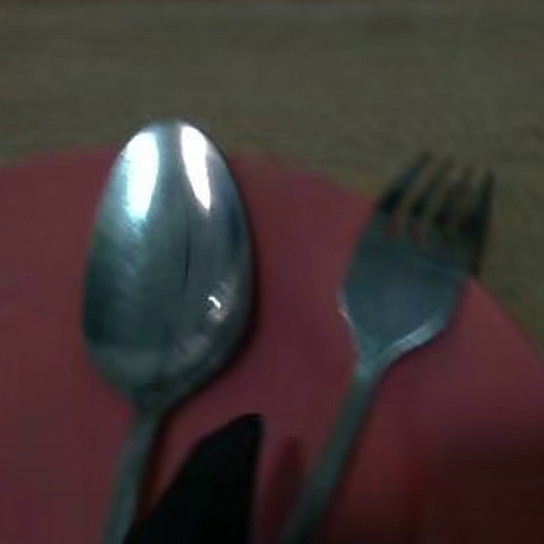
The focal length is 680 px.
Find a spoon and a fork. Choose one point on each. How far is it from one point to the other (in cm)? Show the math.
Spoon: pixel (170, 271), depth ≈ 13.1 cm
Fork: pixel (420, 245), depth ≈ 12.9 cm
Offset in the image plane ≈ 4.8 cm
Depth offset = 13.1 - 12.9 = 0.2 cm
Total distance = √(offset in the image plane² + depth offset²) = √(4.8² + 0.2²) = 4.8 cm
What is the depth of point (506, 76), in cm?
16.5
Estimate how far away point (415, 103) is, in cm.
16.3
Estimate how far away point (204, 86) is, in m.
0.175
